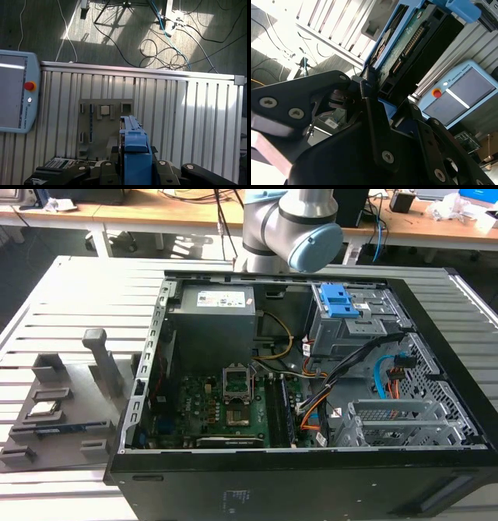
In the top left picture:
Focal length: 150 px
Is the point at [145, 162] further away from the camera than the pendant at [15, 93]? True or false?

false

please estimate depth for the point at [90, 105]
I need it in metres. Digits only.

0.552

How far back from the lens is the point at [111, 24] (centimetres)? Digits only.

144.1

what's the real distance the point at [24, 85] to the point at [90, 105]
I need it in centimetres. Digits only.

23.7

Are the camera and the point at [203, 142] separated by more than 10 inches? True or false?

true

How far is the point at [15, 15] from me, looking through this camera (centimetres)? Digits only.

145.3

